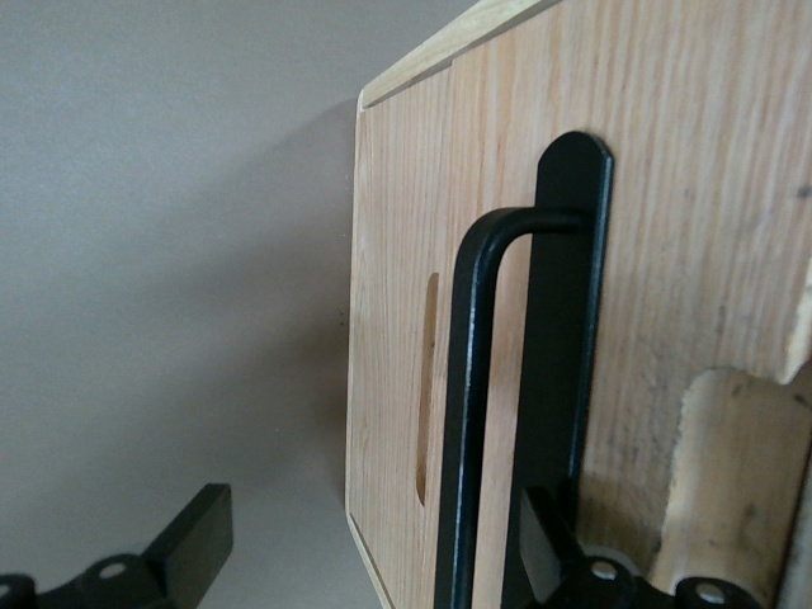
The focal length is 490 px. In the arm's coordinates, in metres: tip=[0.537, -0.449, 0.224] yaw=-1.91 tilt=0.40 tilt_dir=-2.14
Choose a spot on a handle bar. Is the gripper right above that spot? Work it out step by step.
Handle bar: pixel (462, 420)
Where the gripper would land: (278, 313)
Gap right in the picture ≈ 0.015 m
Gap up in the picture ≈ 0.031 m (as if seen from straight overhead; perspective puts the point's pixel below the landing spot)
Picture right, in the arm's axes = (cos(yaw), sin(yaw)) = (cos(-1.91), sin(-1.91)) = (-0.333, -0.943)
Picture up, in the arm's axes = (-sin(yaw), cos(yaw)) = (0.943, -0.333)
Move = gap right · picture right + gap up · picture up = 0.015 · (-0.333, -0.943) + 0.031 · (0.943, -0.333) = (0.024, -0.024) m
Goal = tip + move = (0.537, -0.449) + (0.024, -0.024) = (0.561, -0.473) m
Length of the move = √(0.024² + (-0.024)²) = 0.034 m
Lined up (within 0.02 m)? 0.034 ≥ 0.02, so no
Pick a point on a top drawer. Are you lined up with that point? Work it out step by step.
Top drawer: pixel (388, 317)
Where the gripper would land: (278, 313)
Gap right in the picture ≈ 0.052 m
Gap up in the picture ≈ 0.014 m
Picture right, in the arm's axes = (cos(yaw), sin(yaw)) = (cos(-1.91), sin(-1.91)) = (-0.333, -0.943)
Picture up, in the arm's axes = (-sin(yaw), cos(yaw)) = (0.943, -0.333)
Move = gap right · picture right + gap up · picture up = 0.052 · (-0.333, -0.943) + 0.014 · (0.943, -0.333) = (-0.004, -0.054) m
Goal = tip + move = (0.537, -0.449) + (-0.004, -0.054) = (0.533, -0.503) m
Length of the move = √((-0.004)² + (-0.054)²) = 0.054 m
Lined up (within 0.02 m)? 0.054 ≥ 0.02, so no
